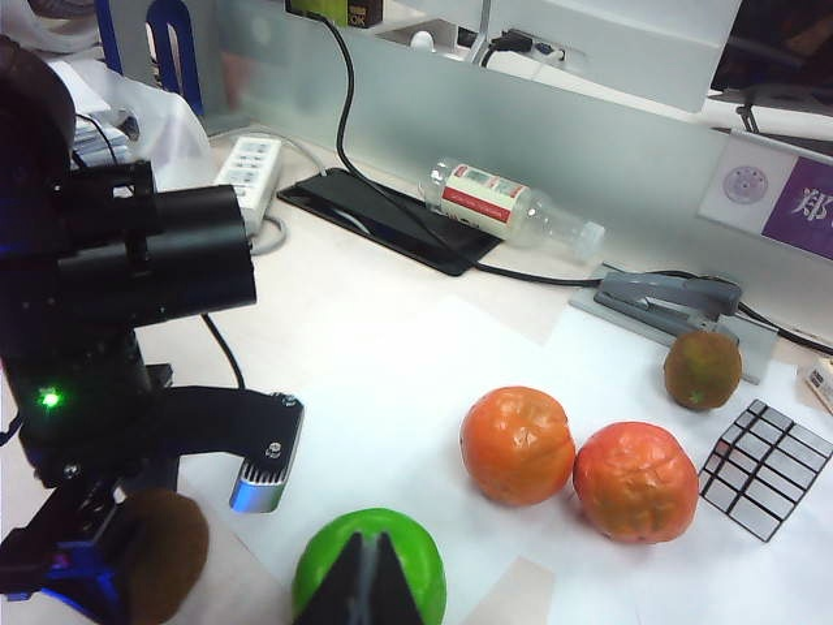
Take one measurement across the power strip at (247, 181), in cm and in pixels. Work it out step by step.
True size ≈ 6.1 cm
Edges: (222, 170), (273, 192)
Size in the image = √((273 - 222)² + (192 - 170)²) = 56 px
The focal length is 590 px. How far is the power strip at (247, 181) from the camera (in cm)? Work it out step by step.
Distance from the camera = focal length × true size / size in the image = 590 × 6.1 / 56 = 64.3 cm
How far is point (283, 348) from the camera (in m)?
0.511
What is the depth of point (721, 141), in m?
0.540
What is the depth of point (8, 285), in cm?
23.0
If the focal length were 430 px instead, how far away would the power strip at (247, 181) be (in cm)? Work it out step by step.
Distance from the camera = focal length × true size / size in the image = 430 × 6.1 / 56 = 46.8 cm
